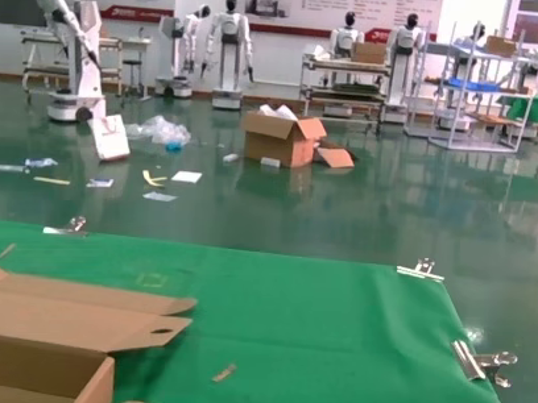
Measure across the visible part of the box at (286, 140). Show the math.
Physical size ≈ 60.3 cm
Endpoints: (245, 136), (315, 144)
Apparent size = √((315 - 245)² + (144 - 136)²) = 70 px
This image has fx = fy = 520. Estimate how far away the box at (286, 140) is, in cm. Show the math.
Distance from the camera = focal length · physical size / apparent size = 520 · 60.3 / 70 = 447.9 cm
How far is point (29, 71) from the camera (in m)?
6.020
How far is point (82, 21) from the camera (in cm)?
481.3
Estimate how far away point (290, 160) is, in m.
4.348
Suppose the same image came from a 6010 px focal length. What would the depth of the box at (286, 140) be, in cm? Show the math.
Distance from the camera = focal length · physical size / apparent size = 6010 · 60.3 / 70 = 5177.2 cm
